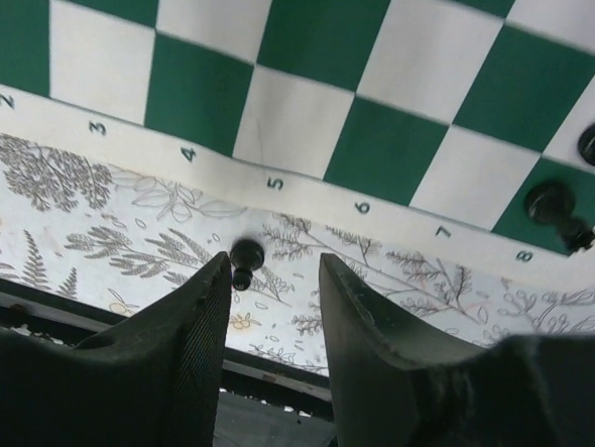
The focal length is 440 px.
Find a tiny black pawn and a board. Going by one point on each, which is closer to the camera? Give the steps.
Tiny black pawn: at (246, 254), depth ≈ 19.5 cm
Board: at (361, 94), depth ≈ 15.6 cm
Depths: 15.6 < 19.5
Closer to the camera: board
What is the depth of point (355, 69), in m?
0.15
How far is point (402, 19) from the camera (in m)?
0.14
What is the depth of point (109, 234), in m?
0.20
